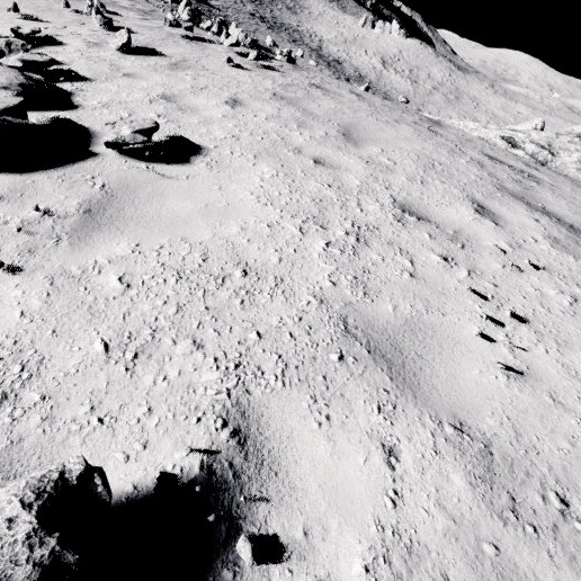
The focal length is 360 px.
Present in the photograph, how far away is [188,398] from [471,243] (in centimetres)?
316

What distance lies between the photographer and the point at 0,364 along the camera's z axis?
1.82 meters

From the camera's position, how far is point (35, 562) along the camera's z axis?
1063 mm

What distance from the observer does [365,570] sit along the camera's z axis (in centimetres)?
149

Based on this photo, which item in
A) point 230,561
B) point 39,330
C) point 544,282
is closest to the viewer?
point 230,561

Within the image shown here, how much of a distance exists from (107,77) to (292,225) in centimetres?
508

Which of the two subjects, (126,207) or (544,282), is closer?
(126,207)

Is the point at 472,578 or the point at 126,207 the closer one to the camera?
the point at 472,578

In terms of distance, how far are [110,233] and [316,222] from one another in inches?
73.2

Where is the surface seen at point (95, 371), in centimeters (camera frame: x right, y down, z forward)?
(-107, 44, 190)

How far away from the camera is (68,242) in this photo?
2646mm

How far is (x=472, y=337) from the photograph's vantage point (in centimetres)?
268

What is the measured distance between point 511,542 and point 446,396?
733 mm

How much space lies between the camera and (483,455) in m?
1.98

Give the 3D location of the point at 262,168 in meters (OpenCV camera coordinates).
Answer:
(-0.34, -1.45, 4.26)

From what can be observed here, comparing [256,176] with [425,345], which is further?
[256,176]

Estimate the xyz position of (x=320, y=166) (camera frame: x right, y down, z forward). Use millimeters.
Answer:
(362, -1587, 4623)

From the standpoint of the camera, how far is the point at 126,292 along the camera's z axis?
2380mm

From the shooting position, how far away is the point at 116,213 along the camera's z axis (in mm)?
3042

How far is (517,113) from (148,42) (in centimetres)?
6915

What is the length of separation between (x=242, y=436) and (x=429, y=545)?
0.94 metres

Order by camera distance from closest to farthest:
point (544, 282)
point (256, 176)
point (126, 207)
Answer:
point (126, 207), point (544, 282), point (256, 176)

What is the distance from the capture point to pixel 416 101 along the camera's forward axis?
52.1 meters
